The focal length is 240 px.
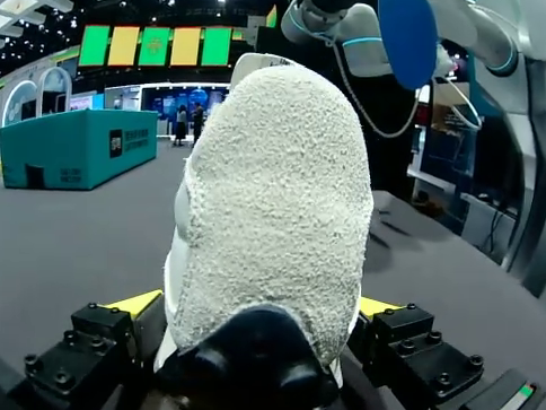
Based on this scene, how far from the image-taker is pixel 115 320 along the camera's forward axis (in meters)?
0.057

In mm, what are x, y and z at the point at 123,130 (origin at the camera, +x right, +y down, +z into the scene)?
(-311, -159, 413)

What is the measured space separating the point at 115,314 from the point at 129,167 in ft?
1.646

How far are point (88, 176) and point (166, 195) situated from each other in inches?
6.04

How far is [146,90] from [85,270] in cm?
697.4

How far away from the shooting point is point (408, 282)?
183 mm

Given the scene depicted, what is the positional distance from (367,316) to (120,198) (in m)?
0.349

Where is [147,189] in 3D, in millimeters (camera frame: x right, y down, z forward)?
(-207, -27, 355)

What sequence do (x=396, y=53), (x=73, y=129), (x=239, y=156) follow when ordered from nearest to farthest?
(x=239, y=156) < (x=396, y=53) < (x=73, y=129)

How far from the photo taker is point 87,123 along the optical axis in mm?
283

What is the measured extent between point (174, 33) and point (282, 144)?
7410 mm

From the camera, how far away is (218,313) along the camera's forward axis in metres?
0.050

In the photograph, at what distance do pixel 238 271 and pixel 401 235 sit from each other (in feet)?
0.972

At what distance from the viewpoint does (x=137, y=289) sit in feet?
0.461

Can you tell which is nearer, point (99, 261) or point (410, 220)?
point (99, 261)

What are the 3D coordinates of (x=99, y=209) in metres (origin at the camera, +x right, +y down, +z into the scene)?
(-0.229, 0.005, 0.257)

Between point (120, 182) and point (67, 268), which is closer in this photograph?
point (67, 268)

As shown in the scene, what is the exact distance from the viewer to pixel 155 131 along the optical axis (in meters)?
0.601

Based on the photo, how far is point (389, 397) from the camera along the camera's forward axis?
0.266ft

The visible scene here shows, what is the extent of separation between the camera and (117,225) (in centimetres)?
22.5

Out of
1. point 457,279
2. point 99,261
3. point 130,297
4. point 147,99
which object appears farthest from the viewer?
point 147,99

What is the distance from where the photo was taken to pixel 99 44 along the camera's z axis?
398.2cm
